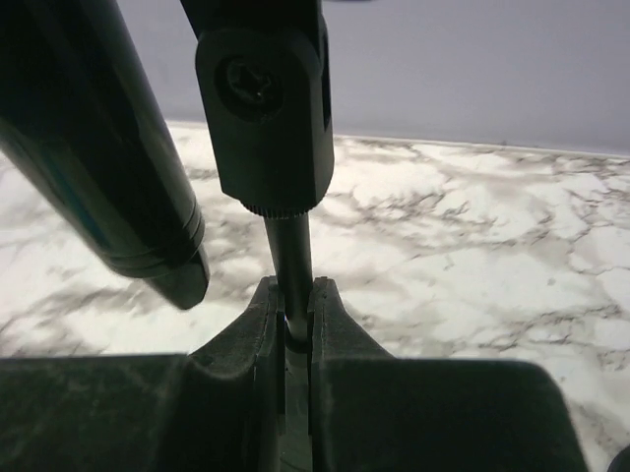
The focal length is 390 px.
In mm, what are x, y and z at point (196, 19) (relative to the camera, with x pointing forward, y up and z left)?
(63, 36, 20)

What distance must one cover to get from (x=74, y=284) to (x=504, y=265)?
396mm

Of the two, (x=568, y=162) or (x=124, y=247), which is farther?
(x=568, y=162)

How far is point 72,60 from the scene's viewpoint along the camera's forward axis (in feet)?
0.22

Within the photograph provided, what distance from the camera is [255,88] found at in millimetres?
67

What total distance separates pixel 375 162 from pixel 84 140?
0.38 meters

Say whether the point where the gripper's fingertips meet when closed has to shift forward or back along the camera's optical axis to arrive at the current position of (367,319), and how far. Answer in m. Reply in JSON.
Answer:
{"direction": "forward", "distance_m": 0.174}

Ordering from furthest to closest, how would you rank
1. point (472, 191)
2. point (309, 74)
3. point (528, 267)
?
1. point (472, 191)
2. point (528, 267)
3. point (309, 74)

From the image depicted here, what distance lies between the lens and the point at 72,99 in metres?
0.07

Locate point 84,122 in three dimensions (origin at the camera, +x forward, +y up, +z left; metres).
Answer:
(0.074, 0.023, 0.045)

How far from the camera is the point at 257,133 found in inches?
2.89

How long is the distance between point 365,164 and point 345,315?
343 millimetres

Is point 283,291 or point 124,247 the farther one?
point 283,291

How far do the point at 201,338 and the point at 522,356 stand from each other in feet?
0.84

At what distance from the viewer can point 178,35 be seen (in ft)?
1.33

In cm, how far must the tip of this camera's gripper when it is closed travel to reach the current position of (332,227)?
23.5

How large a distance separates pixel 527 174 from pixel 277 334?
0.40m

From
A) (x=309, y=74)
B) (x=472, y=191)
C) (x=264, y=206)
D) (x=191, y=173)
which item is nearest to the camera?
(x=309, y=74)

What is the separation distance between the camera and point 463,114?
42.2 cm

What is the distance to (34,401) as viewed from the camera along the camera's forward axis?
0.03 metres

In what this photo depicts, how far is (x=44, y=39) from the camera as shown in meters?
0.06

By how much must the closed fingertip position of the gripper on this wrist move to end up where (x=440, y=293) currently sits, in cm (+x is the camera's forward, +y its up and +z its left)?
(18.4, -2.8, -11.2)

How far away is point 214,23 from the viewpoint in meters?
0.06

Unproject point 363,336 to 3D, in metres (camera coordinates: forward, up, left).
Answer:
(0.088, -0.023, -0.011)

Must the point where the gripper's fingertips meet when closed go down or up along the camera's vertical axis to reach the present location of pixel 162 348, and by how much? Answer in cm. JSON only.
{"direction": "down", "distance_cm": 7.2}

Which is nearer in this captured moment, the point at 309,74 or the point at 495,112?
the point at 309,74
